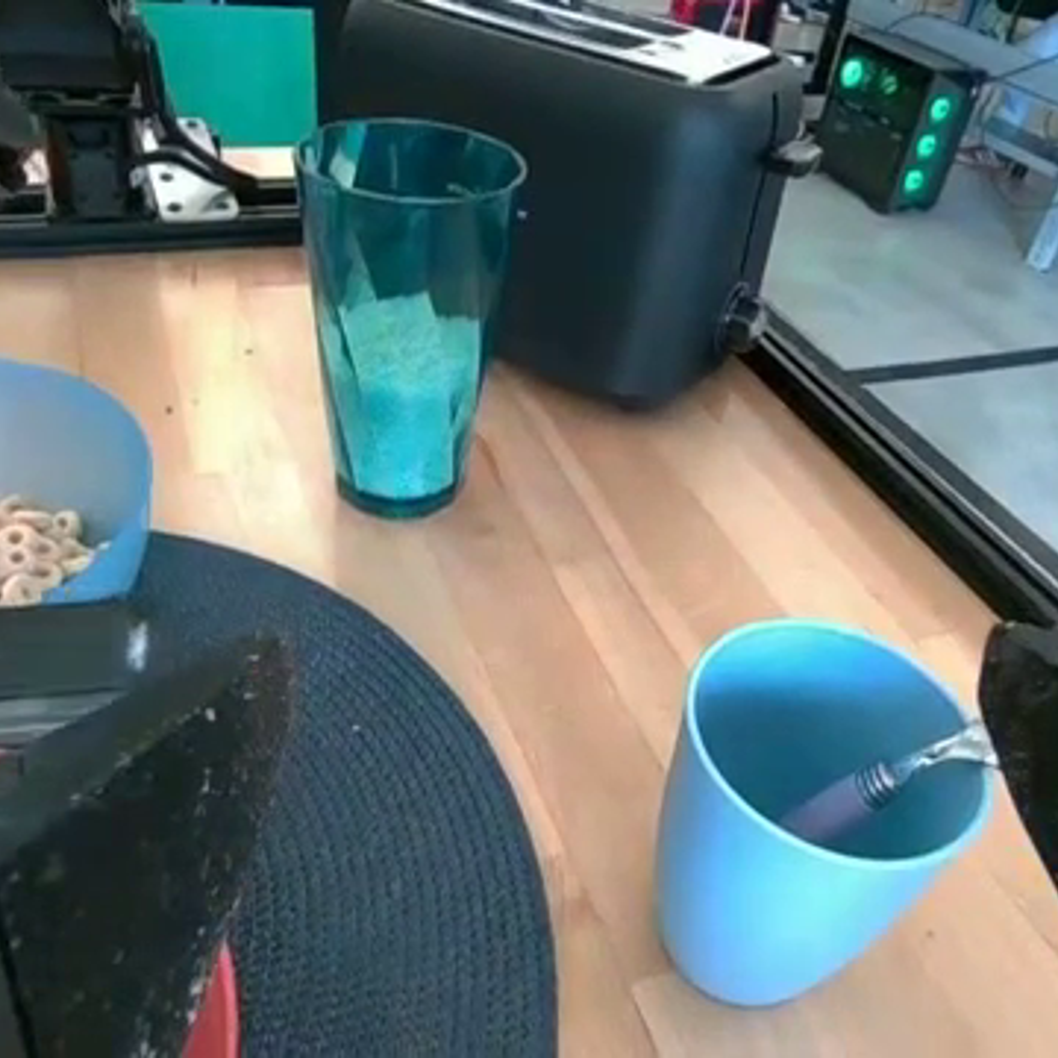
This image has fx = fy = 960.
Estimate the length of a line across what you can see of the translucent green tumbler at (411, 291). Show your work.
Physical span: about 17.0 cm
Edge pixels: (411, 121), (411, 515)
Span in pixels = 515 - 121 = 394 px
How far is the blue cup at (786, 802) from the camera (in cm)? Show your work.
Physical span: about 10.7 cm
Edge pixels: (661, 933), (915, 668)
Span in pixels = sqrt((915 - 661)^2 + (933 - 668)^2) = 367 px
Distance = focal length * physical span / span in pixels = 960 * 10.7 / 367 = 28.0 cm
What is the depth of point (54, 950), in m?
0.066
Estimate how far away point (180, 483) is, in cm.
44.6
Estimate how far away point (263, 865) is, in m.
0.300
